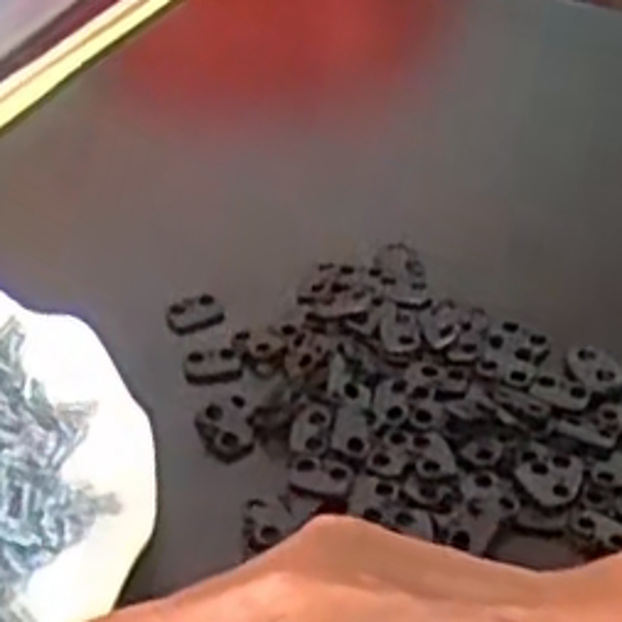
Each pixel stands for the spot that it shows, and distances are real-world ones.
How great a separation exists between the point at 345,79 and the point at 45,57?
0.438ft

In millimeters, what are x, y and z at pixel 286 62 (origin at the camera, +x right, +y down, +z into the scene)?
(-11, -112, 660)

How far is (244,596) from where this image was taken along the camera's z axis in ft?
1.01

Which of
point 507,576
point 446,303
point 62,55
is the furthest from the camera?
point 62,55

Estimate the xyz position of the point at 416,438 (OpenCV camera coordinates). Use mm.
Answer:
(31, 38, 432)

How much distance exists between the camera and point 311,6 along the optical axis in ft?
2.23

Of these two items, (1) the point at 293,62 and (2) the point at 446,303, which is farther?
(1) the point at 293,62

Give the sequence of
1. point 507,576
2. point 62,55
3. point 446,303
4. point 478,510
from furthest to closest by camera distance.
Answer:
point 62,55, point 446,303, point 478,510, point 507,576

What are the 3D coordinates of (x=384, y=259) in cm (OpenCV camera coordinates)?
(2.5, -1.8, 50.3)

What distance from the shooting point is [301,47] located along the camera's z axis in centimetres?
67.0

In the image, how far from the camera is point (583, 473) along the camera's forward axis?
1.389 ft

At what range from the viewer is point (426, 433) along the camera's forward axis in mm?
433

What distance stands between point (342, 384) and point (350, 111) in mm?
222

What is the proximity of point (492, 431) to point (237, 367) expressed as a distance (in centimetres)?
8.5

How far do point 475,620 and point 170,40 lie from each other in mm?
387

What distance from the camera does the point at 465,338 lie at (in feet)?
1.54

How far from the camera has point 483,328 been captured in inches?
18.63

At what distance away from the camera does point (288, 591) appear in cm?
30.8

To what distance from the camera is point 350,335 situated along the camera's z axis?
0.47 m

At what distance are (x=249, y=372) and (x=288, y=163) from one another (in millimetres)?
157

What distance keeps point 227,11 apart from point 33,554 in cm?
34.3

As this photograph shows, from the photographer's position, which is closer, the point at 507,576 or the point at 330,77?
the point at 507,576

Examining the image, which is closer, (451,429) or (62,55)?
(451,429)
